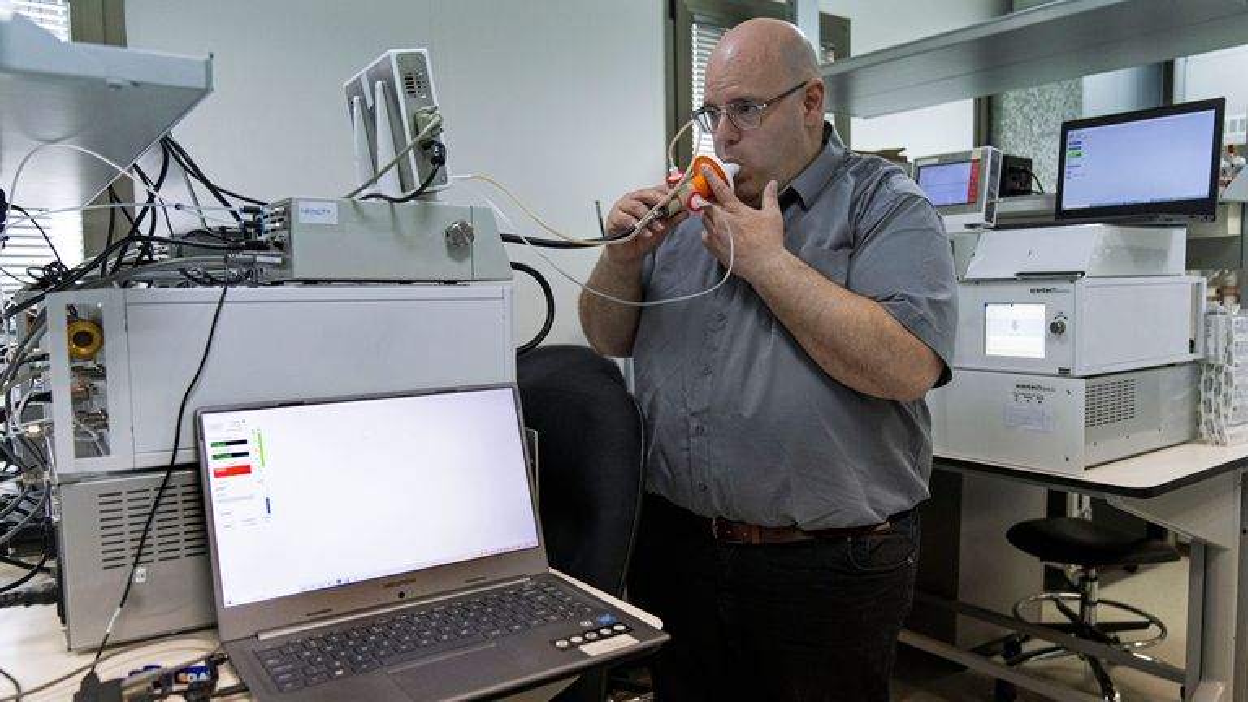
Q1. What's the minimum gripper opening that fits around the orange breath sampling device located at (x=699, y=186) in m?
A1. 0.05 m.

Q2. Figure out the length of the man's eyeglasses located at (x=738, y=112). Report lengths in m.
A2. 0.15 m.

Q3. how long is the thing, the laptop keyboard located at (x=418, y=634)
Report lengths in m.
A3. 0.34 m.

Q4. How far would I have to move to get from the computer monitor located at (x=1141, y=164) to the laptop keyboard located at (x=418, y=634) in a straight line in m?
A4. 1.59 m.

